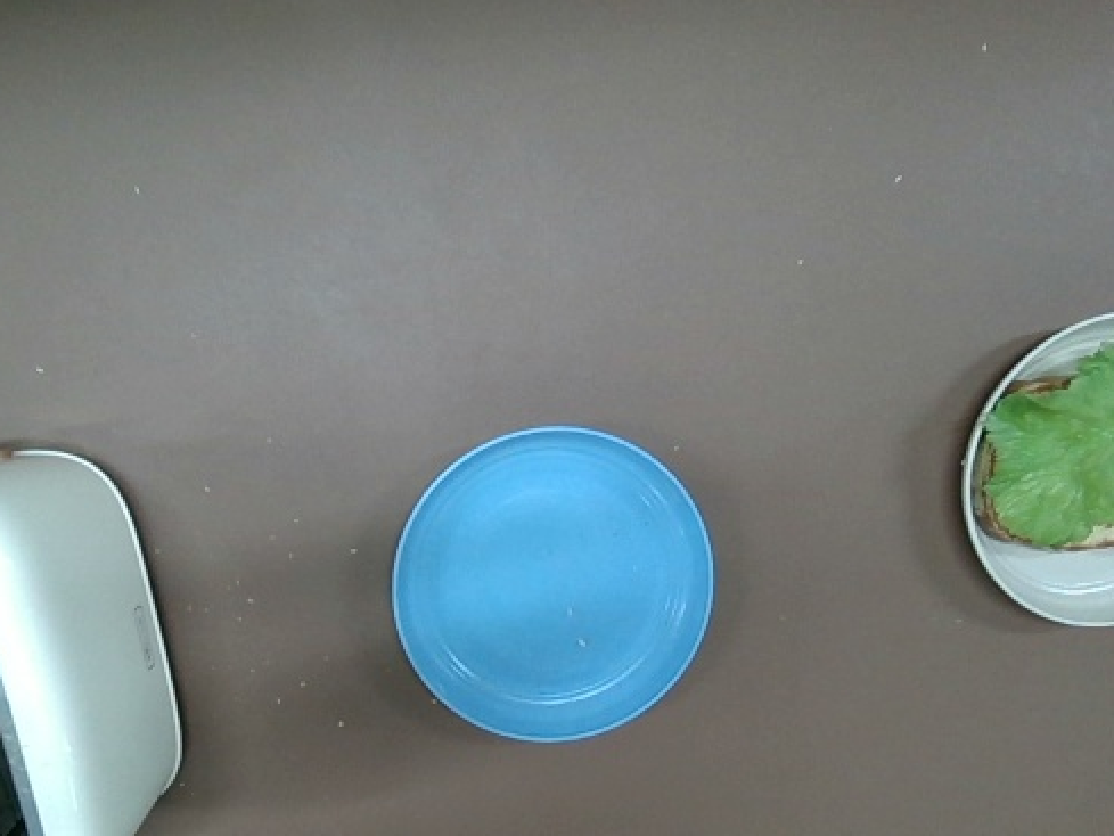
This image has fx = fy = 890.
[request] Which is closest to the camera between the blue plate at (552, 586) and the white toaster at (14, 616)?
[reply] white toaster
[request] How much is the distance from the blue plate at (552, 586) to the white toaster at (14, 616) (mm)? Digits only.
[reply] 306
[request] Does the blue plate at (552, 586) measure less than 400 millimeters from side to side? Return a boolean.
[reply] True
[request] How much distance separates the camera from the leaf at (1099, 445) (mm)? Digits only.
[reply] 529
